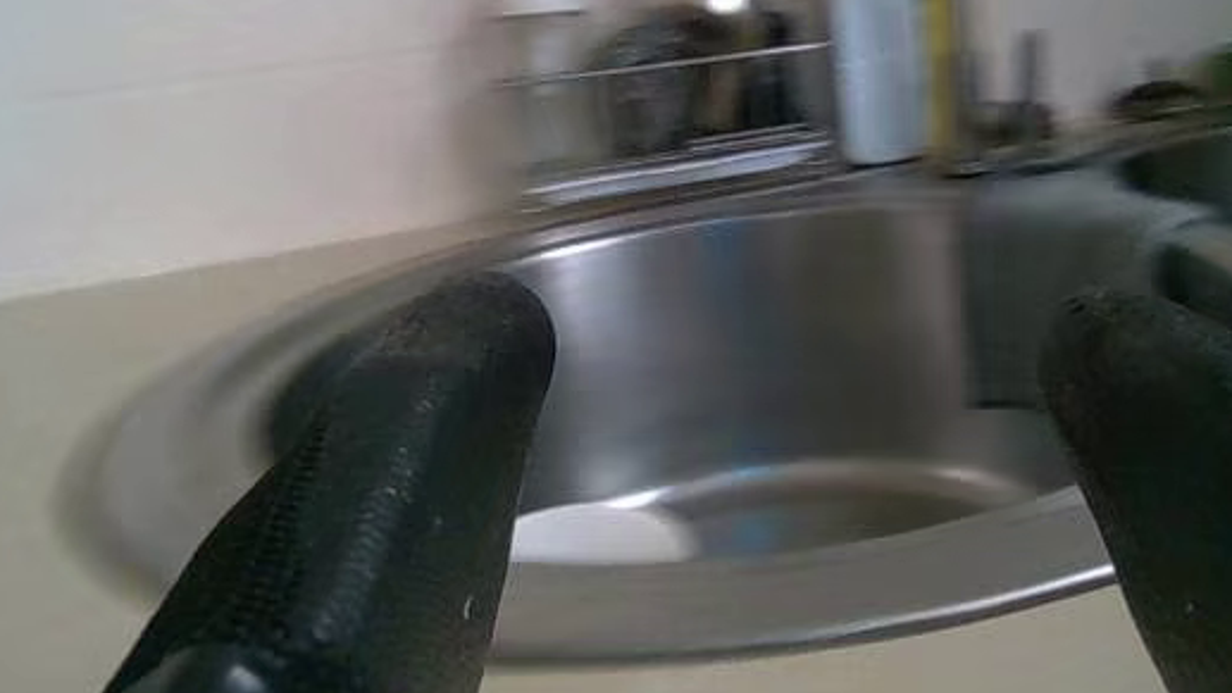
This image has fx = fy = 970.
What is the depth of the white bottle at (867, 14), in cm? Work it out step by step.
True span ≈ 5.8 cm
Edges: (828, 19), (916, 9)
Span in pixels = sqrt((916 - 828)^2 + (19 - 9)^2) = 89 px
Distance from the camera = focal length * true span / span in pixels = 970 * 5.8 / 89 = 63.2 cm
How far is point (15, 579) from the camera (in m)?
0.234
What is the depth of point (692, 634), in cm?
17.6
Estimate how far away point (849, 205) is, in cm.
58.9
